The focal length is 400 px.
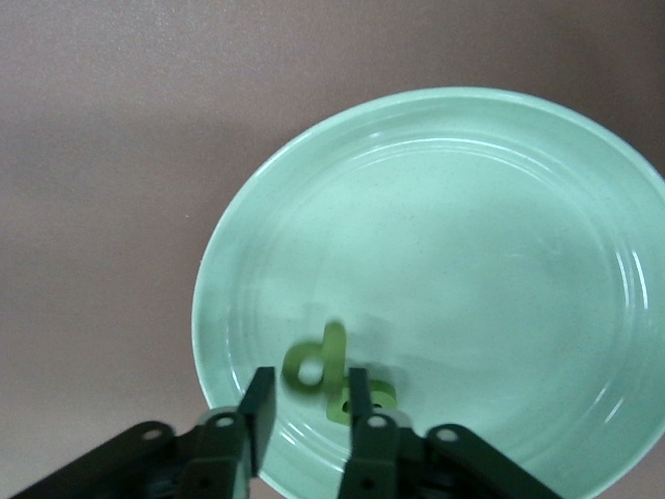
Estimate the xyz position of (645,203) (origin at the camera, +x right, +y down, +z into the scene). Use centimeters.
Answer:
(11.0, -1.8, 14.2)

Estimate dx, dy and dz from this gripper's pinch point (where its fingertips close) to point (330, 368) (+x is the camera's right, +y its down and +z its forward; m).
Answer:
(0.008, -0.011, 0.016)

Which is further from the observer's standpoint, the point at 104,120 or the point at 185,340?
the point at 185,340

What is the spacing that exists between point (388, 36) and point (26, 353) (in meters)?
0.229

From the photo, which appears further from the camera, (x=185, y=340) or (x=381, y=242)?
(x=185, y=340)

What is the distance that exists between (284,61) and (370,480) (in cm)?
14.6

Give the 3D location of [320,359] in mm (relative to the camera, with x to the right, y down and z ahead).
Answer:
(-7, 47, 182)

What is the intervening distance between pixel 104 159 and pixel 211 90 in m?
0.057

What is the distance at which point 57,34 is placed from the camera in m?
0.160

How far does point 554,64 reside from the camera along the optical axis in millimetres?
152

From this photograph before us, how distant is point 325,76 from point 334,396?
0.137m

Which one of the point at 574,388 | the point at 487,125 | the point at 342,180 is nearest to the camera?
the point at 487,125

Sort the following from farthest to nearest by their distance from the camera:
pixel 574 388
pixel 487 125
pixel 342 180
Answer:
pixel 574 388 > pixel 342 180 > pixel 487 125

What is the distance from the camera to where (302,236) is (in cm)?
17.1

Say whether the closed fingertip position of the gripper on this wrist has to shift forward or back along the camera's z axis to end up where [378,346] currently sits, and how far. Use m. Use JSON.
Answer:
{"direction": "forward", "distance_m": 0.021}

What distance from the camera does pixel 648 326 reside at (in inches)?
6.37

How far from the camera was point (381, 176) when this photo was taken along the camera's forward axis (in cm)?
16.2

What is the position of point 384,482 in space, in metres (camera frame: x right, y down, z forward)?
(0.011, 0.049, 0.086)

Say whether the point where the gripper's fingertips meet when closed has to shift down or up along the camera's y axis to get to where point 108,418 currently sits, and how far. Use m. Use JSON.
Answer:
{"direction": "down", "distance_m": 0.026}

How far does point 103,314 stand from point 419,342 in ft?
0.500

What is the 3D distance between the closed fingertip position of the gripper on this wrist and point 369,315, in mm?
46

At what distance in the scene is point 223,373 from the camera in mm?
176

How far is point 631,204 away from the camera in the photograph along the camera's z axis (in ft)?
0.477

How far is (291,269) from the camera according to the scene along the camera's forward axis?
176 mm

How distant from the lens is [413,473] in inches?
4.19

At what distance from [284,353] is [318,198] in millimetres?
75

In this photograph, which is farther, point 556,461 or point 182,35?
point 556,461
